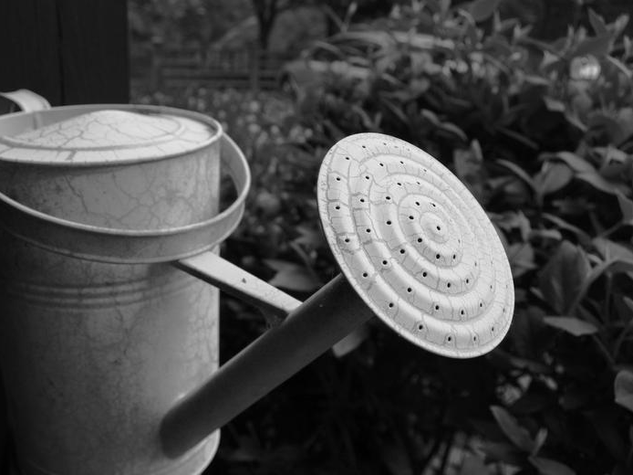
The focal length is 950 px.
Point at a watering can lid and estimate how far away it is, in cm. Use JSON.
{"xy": [107, 136], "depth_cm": 61.1}
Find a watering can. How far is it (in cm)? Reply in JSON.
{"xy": [162, 277], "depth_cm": 61.9}
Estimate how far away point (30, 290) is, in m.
0.61
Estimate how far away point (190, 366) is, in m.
0.67
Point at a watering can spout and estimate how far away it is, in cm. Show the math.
Position in the image: (264, 364)
Opposite edges: (163, 443), (357, 295)
Size in the image = √((357 - 163)² + (443 - 295)²) = 244 px
Physical size ≈ 14.7 cm
Depth = focal length × physical size / size in the image = 950 × 14.7 / 244 = 57.2 cm
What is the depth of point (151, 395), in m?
0.65
